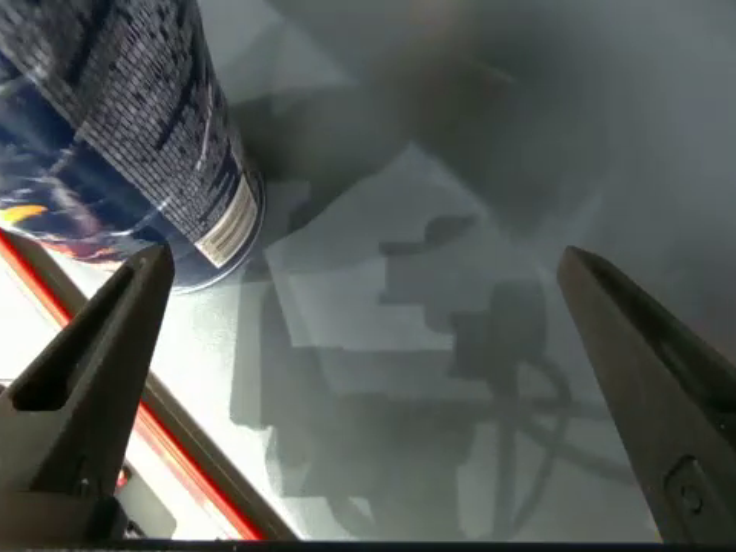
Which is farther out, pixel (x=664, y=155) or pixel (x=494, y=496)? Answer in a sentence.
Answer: I think pixel (x=664, y=155).
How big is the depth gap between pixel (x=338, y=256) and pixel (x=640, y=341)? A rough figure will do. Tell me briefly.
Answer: Roughly 4 in farther from the camera.
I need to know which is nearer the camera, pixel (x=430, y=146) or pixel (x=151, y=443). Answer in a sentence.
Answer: It's pixel (x=151, y=443).
